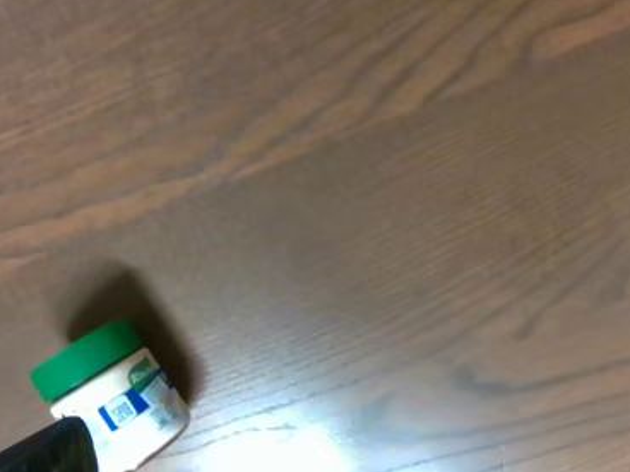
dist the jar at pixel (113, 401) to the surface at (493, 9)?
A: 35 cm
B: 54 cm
A

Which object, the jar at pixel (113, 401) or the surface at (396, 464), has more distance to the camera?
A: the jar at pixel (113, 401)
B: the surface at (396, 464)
B

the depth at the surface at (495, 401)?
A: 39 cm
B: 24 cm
A

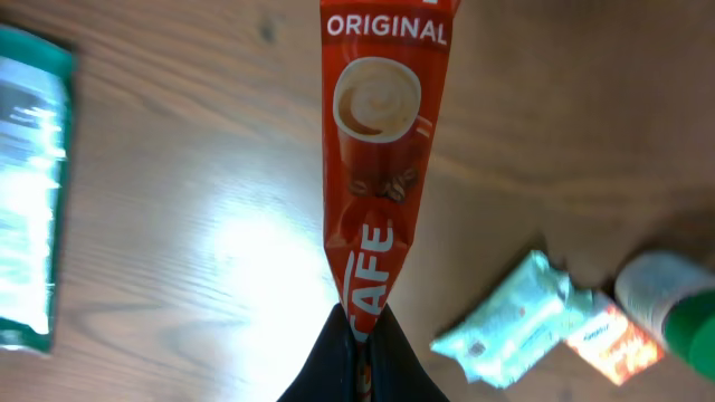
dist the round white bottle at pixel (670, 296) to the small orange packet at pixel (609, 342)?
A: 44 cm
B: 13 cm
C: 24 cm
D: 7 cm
D

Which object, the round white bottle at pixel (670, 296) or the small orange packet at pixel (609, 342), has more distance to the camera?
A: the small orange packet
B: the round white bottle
A

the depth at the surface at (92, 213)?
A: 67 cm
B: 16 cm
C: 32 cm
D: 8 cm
C

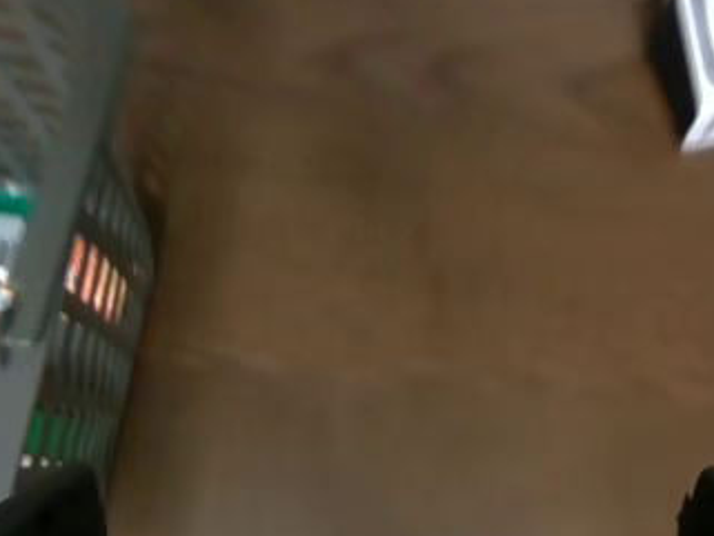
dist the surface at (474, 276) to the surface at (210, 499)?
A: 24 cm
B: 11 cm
A

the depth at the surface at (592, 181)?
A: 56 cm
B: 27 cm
A

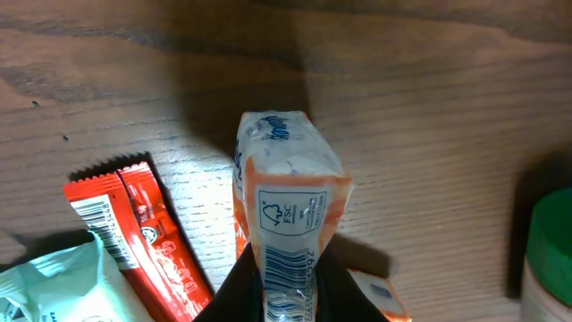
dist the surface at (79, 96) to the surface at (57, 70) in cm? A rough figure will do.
1 cm

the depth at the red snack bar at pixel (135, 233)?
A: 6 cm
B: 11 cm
B

